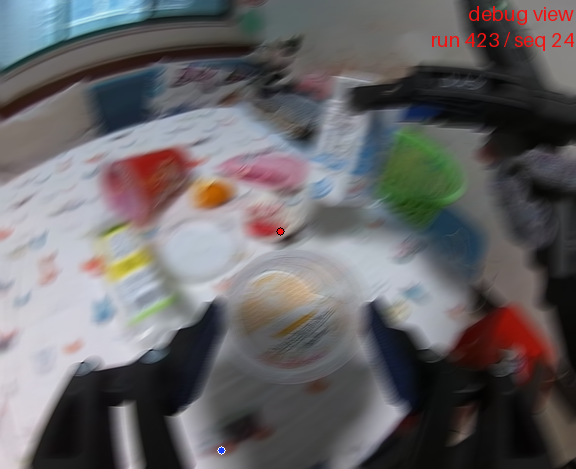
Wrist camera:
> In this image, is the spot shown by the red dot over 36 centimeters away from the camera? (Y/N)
N
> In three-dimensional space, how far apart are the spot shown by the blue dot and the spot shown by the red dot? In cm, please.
about 21.3 centimeters
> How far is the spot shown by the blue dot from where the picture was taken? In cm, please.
about 13.3 centimeters
